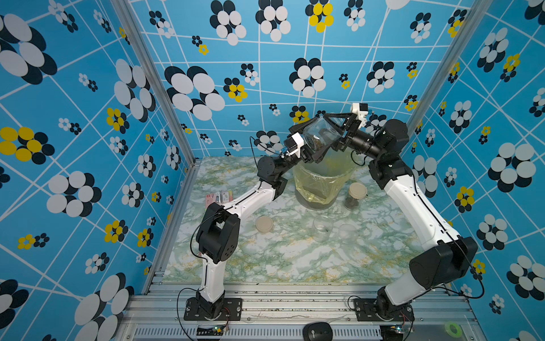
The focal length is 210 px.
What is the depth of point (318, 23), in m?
0.762
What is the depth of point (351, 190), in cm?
93.6
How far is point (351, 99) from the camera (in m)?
0.979
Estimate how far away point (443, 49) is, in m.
0.813
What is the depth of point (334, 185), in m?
0.808
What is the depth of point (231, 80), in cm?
91.7
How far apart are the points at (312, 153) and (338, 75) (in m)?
0.473
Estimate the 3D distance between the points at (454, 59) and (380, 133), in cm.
59.9
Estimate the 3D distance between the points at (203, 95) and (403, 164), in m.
0.865
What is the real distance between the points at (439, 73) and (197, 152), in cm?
122.4
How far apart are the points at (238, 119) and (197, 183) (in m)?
0.407
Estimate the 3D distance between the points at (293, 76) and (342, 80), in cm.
21.7
